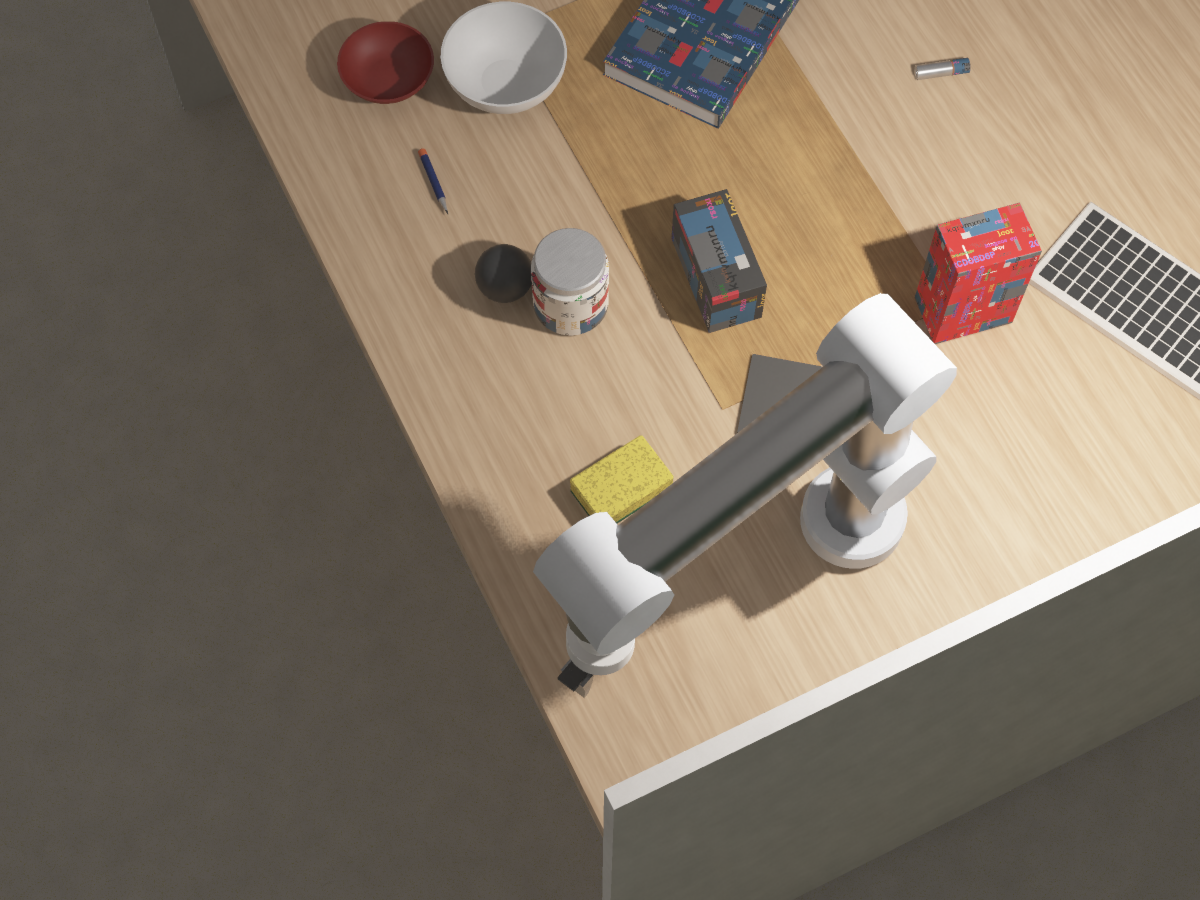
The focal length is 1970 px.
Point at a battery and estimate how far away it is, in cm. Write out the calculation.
Position in the image: (942, 68)
Edge pixels: (914, 73), (969, 64)
Size in pixels = sqrt((969 - 914)^2 + (73 - 64)^2) = 56 px
True size ≈ 6.8 cm
Distance = focal length * true size / size in pixels = 1970 * 6.8 / 56 = 239.2 cm
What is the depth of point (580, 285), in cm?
214.8
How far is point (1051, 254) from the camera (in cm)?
227.1
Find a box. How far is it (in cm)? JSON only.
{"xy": [977, 272], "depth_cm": 209.7}
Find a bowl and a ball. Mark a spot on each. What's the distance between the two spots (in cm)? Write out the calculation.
Bowl: at (504, 57), depth ≈ 238.9 cm
Ball: at (503, 273), depth ≈ 220.3 cm
Gap across the image ≈ 27.8 cm
Depth gap = 238.9 - 220.3 = 18.6 cm
Total distance = sqrt(gap across the image^2 + depth gap^2) = sqrt(27.8^2 + 18.6^2) = 33.4 cm
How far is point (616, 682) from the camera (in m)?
2.08
